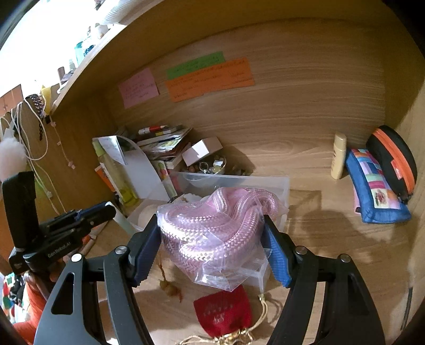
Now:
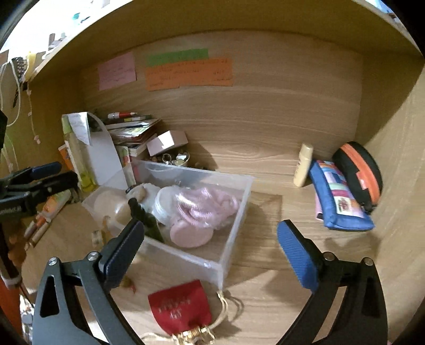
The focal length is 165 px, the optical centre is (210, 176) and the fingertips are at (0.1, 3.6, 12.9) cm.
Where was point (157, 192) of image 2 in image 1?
[198, 201]
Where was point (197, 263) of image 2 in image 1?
[240, 268]
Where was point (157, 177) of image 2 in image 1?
[197, 186]
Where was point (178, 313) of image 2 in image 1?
[221, 317]
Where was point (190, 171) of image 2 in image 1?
[227, 178]
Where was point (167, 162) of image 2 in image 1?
[204, 170]
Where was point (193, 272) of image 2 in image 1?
[236, 277]
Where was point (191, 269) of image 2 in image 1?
[234, 275]
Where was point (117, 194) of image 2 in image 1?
[160, 206]
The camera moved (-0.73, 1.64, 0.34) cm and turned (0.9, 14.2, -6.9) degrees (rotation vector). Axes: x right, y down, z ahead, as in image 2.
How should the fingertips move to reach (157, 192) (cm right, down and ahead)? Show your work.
Match in image 1: (198, 201)
Lens distortion: small
With the camera's turn undone = (198, 201) rotated by (-0.9, -14.2, 6.9) degrees = (152, 201)
Shift in y = 201 - 192 = 9 px, too small to triangulate
Depth ~ 29.2 cm
Right of the camera ~ -9.8 cm
Down from the camera ~ 2.8 cm
From the fingertips = (right, down, depth) - fingertips = (-9.8, 2.8, 29.2) - (0.1, 3.6, 12.9) = (-9.9, -0.8, 16.3) cm
Would the fingertips close on that exact spot? no
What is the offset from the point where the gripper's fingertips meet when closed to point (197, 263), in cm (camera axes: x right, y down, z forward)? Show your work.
Match in image 1: (240, 268)
Lens distortion: too large to triangulate
Depth ~ 14.5 cm
Right of the camera ~ -1.2 cm
Down from the camera ~ 8.5 cm
From the fingertips = (right, down, depth) - fingertips = (-1.2, 8.5, 14.5) - (0.1, 3.6, 12.9) = (-1.3, 4.9, 1.6) cm
Would the fingertips close on that exact spot? no
